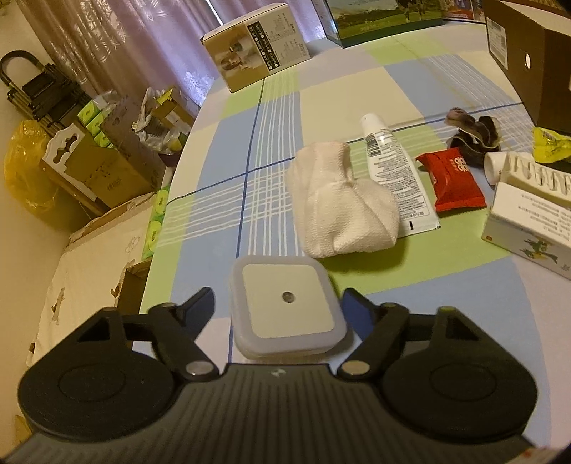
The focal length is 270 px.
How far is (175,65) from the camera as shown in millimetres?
1242

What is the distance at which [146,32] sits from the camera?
1048mm

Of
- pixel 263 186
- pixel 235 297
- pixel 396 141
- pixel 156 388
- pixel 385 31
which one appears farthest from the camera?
pixel 385 31

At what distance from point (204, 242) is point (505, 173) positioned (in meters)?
0.282

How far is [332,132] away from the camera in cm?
29.4

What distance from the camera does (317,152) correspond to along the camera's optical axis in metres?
0.173

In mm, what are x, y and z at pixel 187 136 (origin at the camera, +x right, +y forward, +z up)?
(-361, 963, 362)

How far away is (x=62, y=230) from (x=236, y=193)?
1442 mm

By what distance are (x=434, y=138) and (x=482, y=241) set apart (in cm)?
12.6

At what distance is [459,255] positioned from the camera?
15.7 centimetres

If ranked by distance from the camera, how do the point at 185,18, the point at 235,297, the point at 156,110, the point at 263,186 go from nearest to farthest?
the point at 235,297
the point at 263,186
the point at 156,110
the point at 185,18

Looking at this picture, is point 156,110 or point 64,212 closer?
point 156,110

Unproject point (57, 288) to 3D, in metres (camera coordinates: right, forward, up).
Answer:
(-1.097, 0.960, -0.301)

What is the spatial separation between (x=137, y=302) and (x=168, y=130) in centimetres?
75.9

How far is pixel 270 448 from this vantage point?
3.6cm

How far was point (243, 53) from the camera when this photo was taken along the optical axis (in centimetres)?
43.3

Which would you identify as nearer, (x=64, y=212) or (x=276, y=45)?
(x=276, y=45)

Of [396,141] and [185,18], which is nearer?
[396,141]

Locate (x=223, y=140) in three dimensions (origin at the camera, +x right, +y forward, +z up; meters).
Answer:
(-0.085, 0.384, 0.133)

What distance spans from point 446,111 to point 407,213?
0.533 ft

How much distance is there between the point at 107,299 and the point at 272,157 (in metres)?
0.784

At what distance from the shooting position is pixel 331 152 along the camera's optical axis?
0.165 metres

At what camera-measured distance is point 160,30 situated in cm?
105.6
